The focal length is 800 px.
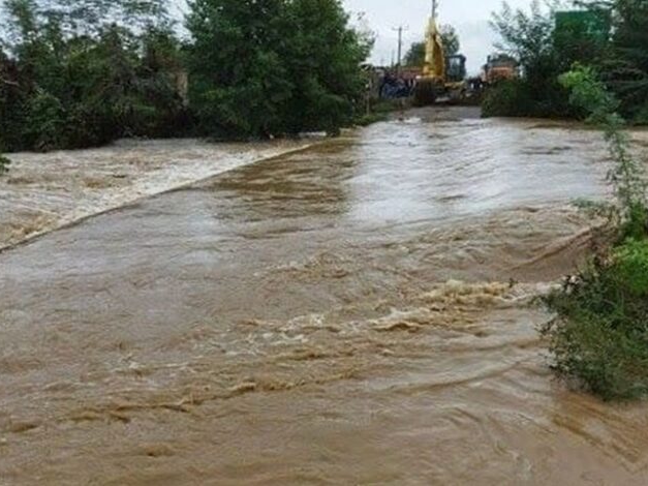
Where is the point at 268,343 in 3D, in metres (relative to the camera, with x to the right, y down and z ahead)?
(-0.29, 0.53, 4.20)

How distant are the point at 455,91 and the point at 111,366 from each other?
29796mm

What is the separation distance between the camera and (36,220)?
26.9ft

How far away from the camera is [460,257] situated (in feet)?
18.5

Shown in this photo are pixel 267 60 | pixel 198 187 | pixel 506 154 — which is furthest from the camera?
pixel 267 60

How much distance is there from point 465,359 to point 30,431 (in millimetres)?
1983

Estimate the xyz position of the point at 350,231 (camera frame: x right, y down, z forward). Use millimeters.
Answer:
(229, -101, 6843)

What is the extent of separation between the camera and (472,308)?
15.2ft

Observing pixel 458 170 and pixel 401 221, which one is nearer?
pixel 401 221

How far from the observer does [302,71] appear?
17.6 metres

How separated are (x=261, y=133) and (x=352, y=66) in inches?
101

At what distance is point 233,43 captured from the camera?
16957 mm

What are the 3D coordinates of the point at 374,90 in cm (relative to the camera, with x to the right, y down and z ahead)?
(199, -598, 3151)

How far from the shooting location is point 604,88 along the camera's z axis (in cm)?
527

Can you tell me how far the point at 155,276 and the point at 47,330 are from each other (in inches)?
46.7

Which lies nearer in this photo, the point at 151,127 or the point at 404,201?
the point at 404,201

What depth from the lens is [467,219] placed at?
267 inches

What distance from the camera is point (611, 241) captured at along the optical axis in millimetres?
5278

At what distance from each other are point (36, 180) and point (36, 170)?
1.47 metres

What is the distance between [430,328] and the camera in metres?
4.30

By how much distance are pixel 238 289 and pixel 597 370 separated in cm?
253

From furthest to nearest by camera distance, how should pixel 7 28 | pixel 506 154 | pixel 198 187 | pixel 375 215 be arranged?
1. pixel 7 28
2. pixel 506 154
3. pixel 198 187
4. pixel 375 215
